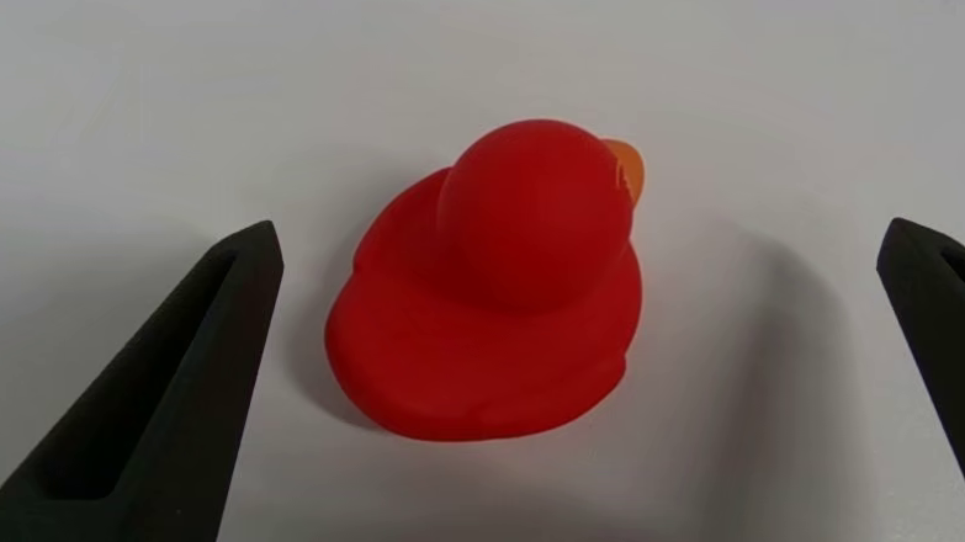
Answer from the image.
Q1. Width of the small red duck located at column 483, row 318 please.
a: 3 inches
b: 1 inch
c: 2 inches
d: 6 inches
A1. c: 2 inches

